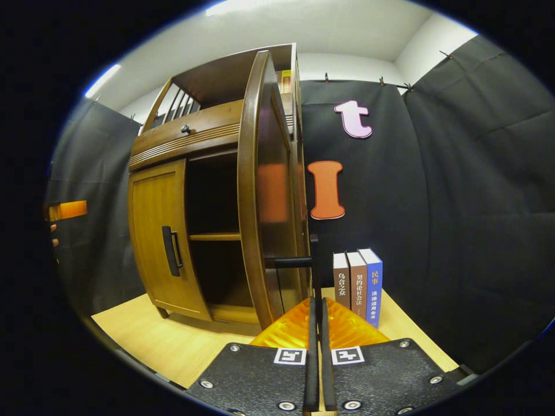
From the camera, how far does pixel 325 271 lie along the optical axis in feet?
2.912

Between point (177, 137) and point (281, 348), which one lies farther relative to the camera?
point (177, 137)

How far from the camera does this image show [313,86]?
37.82 inches

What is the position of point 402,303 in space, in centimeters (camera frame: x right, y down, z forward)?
(68.5, 63.2, 75.1)

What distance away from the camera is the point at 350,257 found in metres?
0.483

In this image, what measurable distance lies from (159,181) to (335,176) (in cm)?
77.8

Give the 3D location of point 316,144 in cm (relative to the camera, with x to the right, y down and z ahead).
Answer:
(19.7, -38.9, 92.0)

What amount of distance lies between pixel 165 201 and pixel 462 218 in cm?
112.9

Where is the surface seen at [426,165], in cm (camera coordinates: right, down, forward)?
(80.4, -28.1, 75.3)

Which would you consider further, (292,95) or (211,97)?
(211,97)

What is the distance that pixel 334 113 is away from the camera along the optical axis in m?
0.912

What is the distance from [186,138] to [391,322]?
878 millimetres

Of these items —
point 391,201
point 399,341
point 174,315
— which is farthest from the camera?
point 391,201

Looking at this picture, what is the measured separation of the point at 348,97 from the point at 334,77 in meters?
0.303

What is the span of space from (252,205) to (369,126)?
104.0cm

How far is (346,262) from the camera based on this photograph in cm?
44.9

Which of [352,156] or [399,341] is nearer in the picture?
[399,341]

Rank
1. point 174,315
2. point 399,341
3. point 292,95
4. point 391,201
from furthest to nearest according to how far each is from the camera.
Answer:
point 391,201 > point 174,315 > point 292,95 > point 399,341

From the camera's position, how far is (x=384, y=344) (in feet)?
0.172

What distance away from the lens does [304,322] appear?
0.093 metres

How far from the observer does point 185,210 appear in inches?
18.32

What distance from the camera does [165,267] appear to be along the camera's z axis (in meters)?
0.482

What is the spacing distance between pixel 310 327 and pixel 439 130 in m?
1.116
